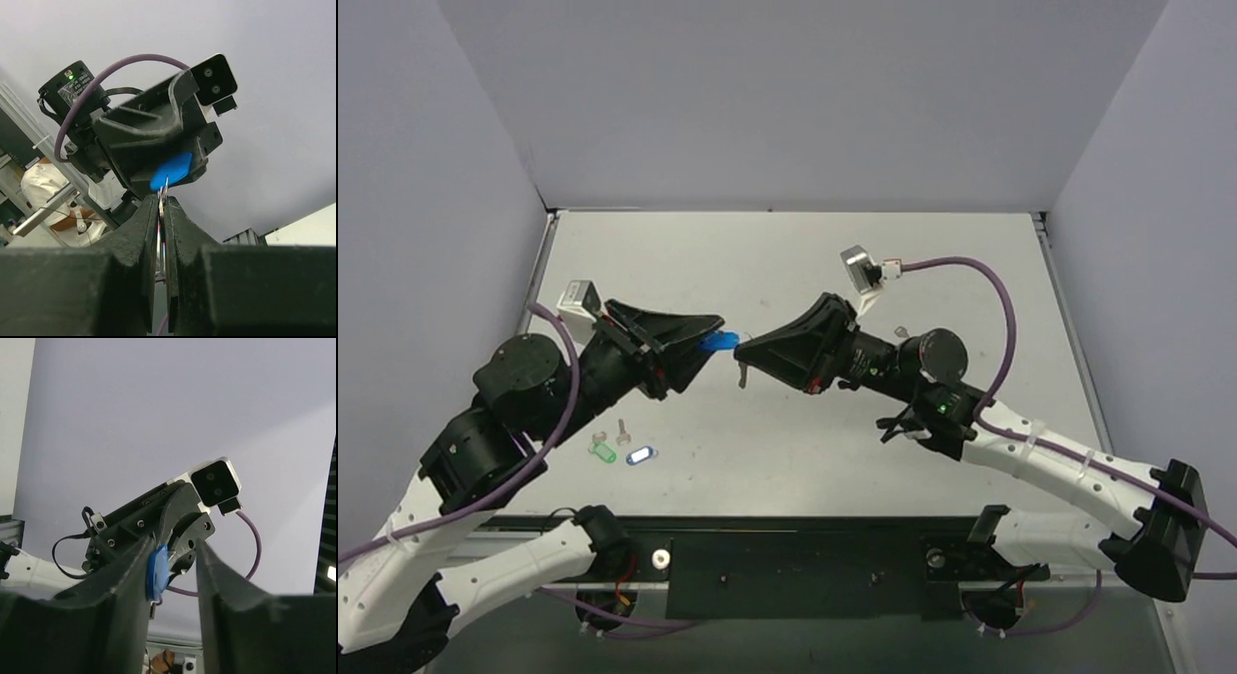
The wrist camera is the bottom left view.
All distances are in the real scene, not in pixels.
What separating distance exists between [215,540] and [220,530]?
3.5cm

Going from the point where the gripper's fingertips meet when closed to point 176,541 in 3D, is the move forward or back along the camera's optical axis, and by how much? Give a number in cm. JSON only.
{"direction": "forward", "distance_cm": 6.7}

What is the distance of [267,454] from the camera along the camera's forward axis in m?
0.818

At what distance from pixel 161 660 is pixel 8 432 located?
741mm

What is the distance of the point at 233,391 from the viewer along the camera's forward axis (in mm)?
814

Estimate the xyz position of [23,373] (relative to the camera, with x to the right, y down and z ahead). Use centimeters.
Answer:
(-38.0, -35.0, 74.3)

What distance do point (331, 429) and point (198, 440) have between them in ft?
1.340

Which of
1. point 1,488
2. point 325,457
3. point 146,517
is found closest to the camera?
point 146,517

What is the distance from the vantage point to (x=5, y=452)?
2.363 ft

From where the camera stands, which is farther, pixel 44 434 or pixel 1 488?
pixel 44 434

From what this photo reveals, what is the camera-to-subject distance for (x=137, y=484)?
832 mm

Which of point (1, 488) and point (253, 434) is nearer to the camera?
point (1, 488)

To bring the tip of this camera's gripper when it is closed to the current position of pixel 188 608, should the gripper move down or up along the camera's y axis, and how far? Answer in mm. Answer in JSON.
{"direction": "down", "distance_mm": 289}

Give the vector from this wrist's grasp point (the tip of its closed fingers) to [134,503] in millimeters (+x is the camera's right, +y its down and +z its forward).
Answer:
(-33, -21, 106)

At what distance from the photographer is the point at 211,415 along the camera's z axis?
0.819m

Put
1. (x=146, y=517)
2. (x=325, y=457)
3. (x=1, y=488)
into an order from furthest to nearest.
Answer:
(x=325, y=457) > (x=1, y=488) > (x=146, y=517)

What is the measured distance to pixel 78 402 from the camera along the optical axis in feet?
2.713

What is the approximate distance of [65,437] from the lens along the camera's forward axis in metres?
0.832

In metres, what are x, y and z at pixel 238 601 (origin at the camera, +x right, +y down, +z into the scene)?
(0.017, 0.023, 0.066)

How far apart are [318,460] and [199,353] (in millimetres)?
481

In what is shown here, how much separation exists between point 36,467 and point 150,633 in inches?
23.76

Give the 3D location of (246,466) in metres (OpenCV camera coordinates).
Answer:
(0.238, -0.119, 0.821)

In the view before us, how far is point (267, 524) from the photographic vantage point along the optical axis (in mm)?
826

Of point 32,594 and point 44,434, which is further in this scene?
point 44,434

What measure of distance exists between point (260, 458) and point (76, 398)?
22.78 inches

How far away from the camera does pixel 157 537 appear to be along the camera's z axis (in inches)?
7.67

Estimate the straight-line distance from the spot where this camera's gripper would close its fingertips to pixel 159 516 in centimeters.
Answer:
10.0
